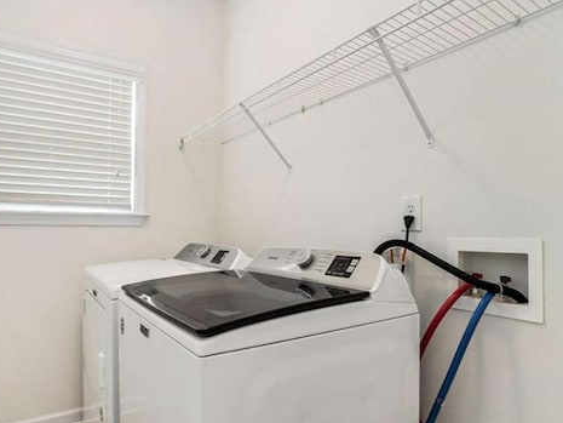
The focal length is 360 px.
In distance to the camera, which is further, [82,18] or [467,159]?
[82,18]

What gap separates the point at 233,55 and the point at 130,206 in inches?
48.7

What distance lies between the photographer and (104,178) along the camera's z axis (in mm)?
2140

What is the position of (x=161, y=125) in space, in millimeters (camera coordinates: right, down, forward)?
(-796, -563, 2336)

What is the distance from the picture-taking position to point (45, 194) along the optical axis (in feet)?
6.38

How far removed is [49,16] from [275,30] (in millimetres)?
1282

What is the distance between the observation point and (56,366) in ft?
6.31

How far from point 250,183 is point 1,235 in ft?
4.58

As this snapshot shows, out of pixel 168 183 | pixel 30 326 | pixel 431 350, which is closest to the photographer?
pixel 431 350

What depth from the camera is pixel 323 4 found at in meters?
1.73

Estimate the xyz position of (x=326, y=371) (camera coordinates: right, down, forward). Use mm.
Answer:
(108, 397, 880)

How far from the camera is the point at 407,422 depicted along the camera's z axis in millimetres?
1070

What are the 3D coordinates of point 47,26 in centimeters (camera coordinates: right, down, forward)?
(-132, -104, 197)

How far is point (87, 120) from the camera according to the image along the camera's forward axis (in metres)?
2.10

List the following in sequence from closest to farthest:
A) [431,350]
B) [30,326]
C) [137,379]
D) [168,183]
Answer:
[137,379] < [431,350] < [30,326] < [168,183]

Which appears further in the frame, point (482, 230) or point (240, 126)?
point (240, 126)

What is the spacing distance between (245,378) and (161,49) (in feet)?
7.43

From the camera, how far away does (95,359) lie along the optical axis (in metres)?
1.46

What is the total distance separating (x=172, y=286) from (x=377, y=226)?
81cm

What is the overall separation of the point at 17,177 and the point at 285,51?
161 centimetres

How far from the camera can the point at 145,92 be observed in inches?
89.4

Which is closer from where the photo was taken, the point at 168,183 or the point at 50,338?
the point at 50,338

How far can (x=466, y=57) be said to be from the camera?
119 centimetres
